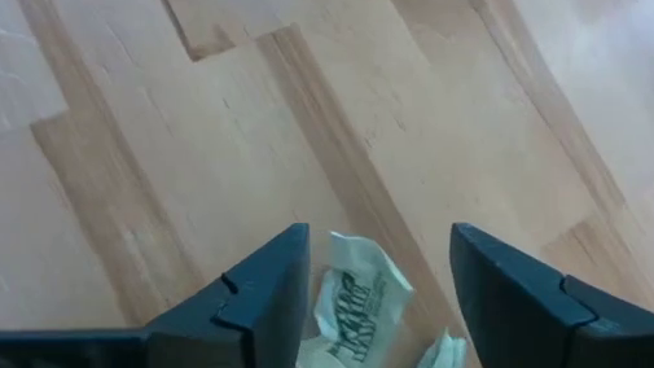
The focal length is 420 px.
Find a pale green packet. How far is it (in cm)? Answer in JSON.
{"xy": [365, 294], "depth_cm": 14.8}
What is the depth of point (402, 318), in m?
0.153
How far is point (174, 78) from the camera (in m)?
0.153
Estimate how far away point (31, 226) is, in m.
0.133
